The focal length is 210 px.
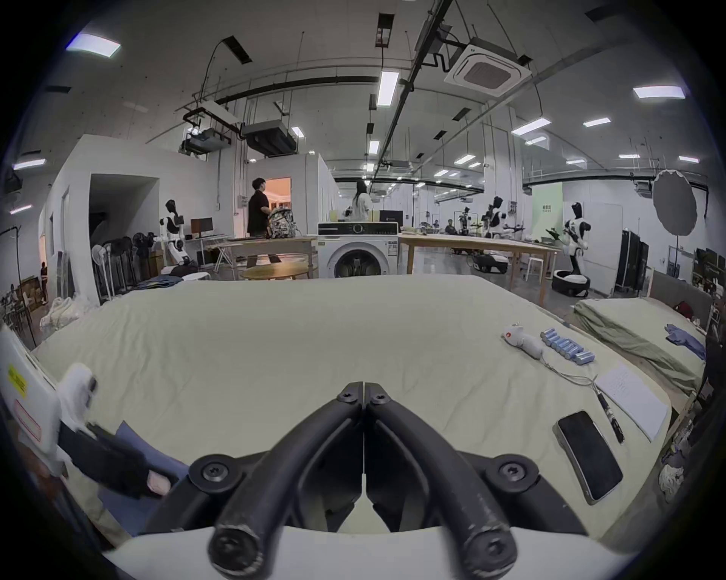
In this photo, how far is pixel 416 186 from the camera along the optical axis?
7612 mm

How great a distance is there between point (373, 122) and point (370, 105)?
1.28 metres

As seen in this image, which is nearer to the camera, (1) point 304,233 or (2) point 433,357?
(2) point 433,357

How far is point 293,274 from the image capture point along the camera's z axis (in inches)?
68.48

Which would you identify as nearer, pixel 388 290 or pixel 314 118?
pixel 388 290

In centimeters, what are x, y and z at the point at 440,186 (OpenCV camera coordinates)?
(303.9, -405.5, 747.3)

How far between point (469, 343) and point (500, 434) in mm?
263

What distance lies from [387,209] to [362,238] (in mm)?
7113

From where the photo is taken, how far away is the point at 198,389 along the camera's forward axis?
0.29m

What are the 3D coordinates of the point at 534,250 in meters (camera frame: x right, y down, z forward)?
(1.612, -0.374, 1.580)

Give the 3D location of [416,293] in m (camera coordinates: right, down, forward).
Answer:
(0.212, 0.013, 0.826)

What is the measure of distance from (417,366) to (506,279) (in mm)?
4124

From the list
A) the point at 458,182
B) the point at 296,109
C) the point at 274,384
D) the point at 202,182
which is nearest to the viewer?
the point at 274,384

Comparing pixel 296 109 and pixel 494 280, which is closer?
pixel 494 280

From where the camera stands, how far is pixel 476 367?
1.223ft

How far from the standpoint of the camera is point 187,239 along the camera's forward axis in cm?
416.4

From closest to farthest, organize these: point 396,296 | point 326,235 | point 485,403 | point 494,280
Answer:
point 485,403, point 396,296, point 326,235, point 494,280

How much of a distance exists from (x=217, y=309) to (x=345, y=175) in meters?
8.83

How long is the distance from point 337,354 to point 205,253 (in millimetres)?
5732

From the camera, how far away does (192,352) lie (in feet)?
1.30

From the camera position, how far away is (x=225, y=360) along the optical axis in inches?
15.43

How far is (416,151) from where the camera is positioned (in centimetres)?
788.9

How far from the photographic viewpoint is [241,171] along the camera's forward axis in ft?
17.11
